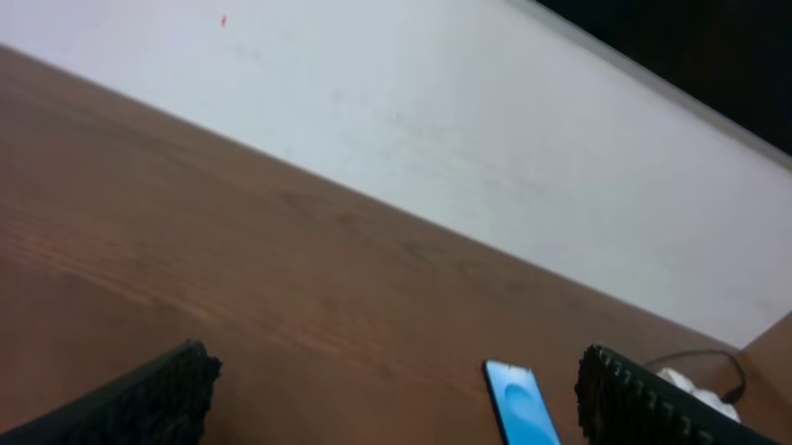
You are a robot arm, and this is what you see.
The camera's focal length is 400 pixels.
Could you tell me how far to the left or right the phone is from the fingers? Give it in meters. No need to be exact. 0.13 right
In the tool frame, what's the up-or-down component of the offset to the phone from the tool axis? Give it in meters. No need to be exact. 0.31 down
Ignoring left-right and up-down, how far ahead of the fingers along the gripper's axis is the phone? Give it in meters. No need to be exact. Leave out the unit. 0.25
